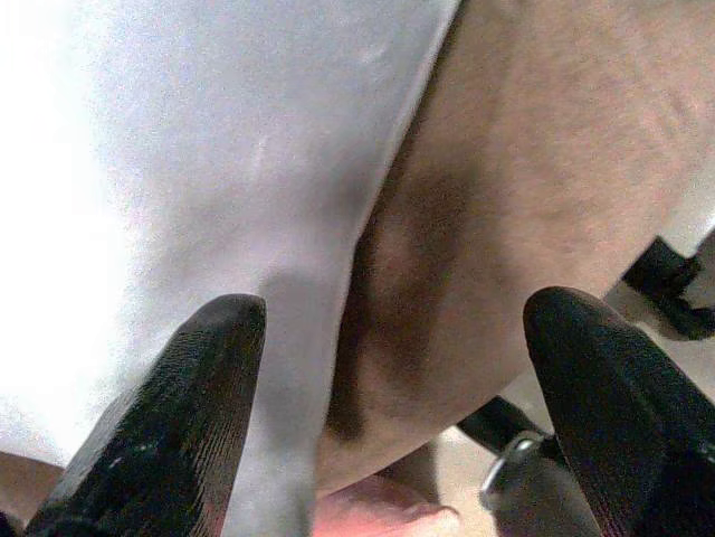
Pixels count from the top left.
> Is pixel <421, 501> less than 900 mm out from the lens? Reply YES or NO.
YES.
> In three-dimensional space, how far apart are pixel <235, 301> and pixel <556, 292>? Answer in a sentence.
The vector from pixel <235, 301> to pixel <556, 292> has a length of 66 mm.
> Length of the straight line joining pixel <421, 501> and pixel <211, 357>? Answer in a sentence.
distance from pixel <421, 501> to pixel <211, 357> is roughly 331 mm
> Say the depth of pixel <696, 150>. Answer in a sentence.
The photo places pixel <696, 150> at a depth of 242 mm.
> How far is pixel <235, 301> from where the picture was taken? Answer in a sentence.
Relative to the camera, pixel <235, 301> sits at a depth of 94 mm.
